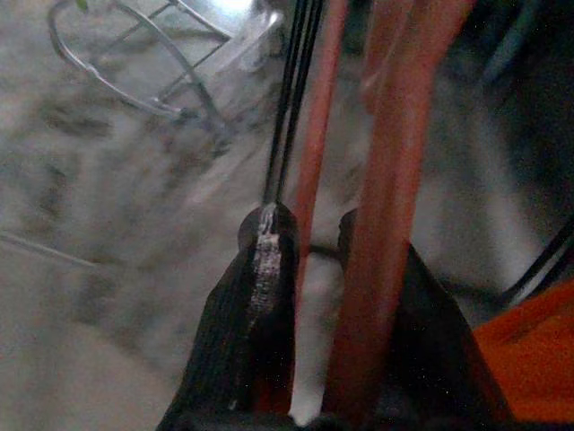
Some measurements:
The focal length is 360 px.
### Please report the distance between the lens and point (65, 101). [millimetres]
~984 mm

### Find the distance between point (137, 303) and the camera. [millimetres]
~742 mm

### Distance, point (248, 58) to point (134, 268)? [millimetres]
~566 mm

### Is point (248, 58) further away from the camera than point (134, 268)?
yes

